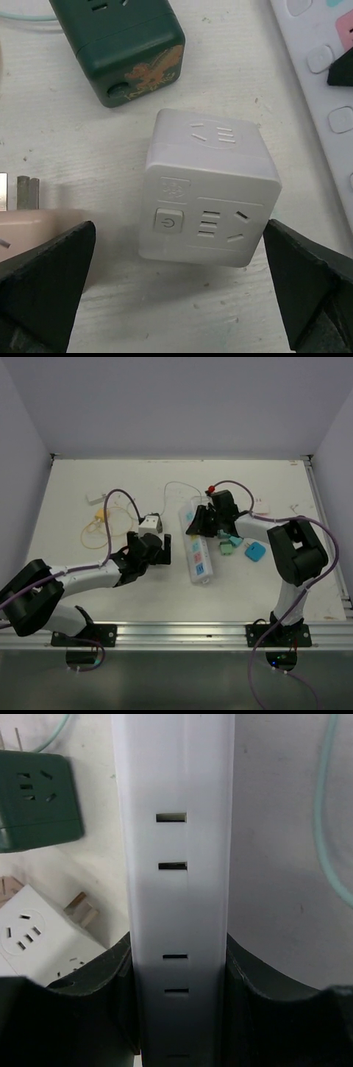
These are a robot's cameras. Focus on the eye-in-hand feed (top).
Query: How far away does the pink adapter at [0, 235] sit from the point where this was shot in mm? Digits only.
Result: 125
Query: Checking alignment with the white cube adapter at [209, 191]: does the arm go left or right?
Result: right
Query: How far left or right should I steer the arm to line up with the dark green cube at [121, 44] in mm? Digits only. Positive means right.
Result: -28
Query: What's the left-right separation from the fingertips to the pink adapter at [0, 235] in mm? Digits only. Use signs: + is right.
Result: -78
